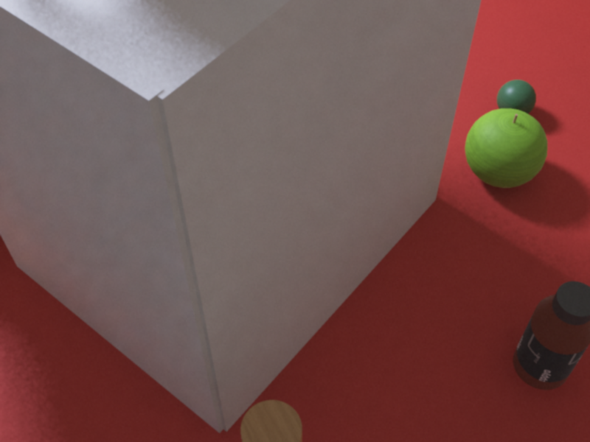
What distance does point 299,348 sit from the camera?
0.659m

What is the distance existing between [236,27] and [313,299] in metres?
0.309

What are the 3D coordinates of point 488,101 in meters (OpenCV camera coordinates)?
(0.208, -0.129, 0.840)

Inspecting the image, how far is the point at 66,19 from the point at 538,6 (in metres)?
0.719

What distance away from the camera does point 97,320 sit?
645 mm

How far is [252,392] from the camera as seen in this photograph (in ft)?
2.039

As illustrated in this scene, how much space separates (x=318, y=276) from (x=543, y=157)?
0.886ft

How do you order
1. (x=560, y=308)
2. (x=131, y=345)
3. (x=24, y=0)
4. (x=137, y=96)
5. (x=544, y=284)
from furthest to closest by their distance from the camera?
(x=544, y=284)
(x=131, y=345)
(x=560, y=308)
(x=24, y=0)
(x=137, y=96)

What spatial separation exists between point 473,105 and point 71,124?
0.537 metres

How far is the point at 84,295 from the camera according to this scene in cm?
61.9

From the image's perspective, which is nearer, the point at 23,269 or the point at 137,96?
the point at 137,96

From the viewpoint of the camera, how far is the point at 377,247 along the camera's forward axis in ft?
2.262

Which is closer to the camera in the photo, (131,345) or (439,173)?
(131,345)

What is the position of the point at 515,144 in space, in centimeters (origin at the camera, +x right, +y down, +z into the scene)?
(20.1, -7.0, 71.5)

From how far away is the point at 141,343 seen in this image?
599 mm

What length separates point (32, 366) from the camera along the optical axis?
65.5cm

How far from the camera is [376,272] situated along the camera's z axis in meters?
0.710
